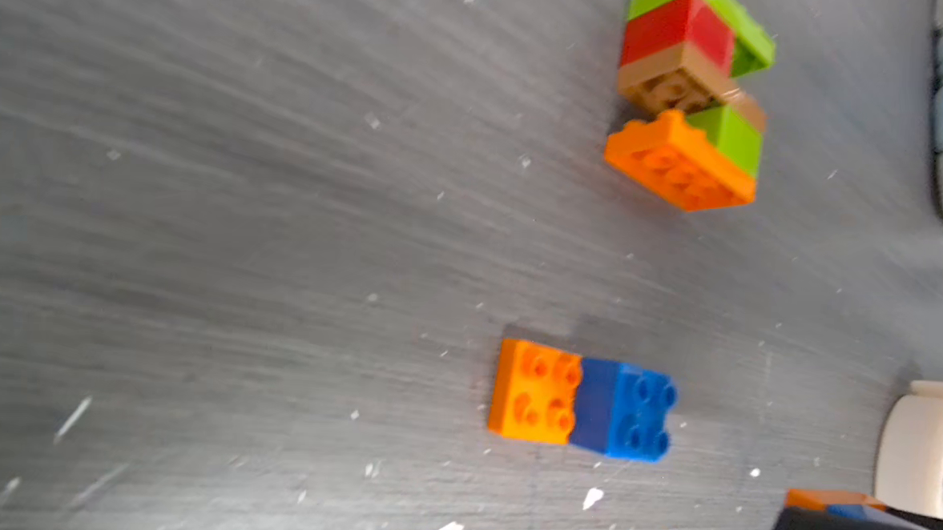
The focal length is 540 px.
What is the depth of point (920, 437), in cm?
40.3
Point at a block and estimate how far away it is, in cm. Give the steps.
Position in the image: (530, 402)
Edge pixels: (528, 440), (545, 346)
Size in pixels = √((545 − 528)² + (440 − 346)²) = 96 px
Actual size ≈ 3.2 cm
Depth = focal length × actual size / size in pixels = 540 × 3.2 / 96 = 18.0 cm
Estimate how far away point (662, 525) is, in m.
0.26
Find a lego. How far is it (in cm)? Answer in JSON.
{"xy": [664, 154], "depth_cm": 21.2}
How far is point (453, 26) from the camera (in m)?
0.18
